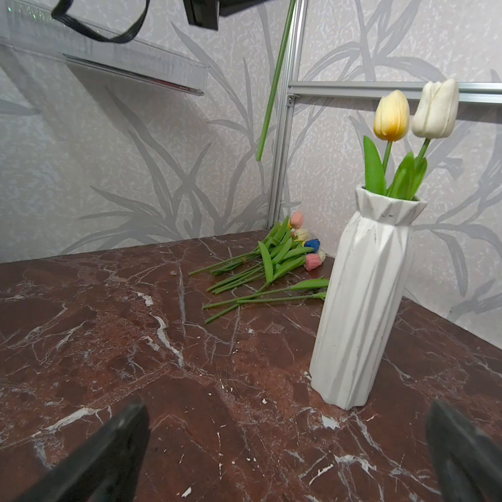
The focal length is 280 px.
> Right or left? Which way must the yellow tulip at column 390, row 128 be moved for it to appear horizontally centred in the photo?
Left
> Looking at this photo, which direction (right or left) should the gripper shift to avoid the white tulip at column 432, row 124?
Left
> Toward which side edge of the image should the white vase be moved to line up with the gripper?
Left
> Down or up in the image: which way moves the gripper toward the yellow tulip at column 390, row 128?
Up
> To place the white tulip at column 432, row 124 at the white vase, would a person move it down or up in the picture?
Down
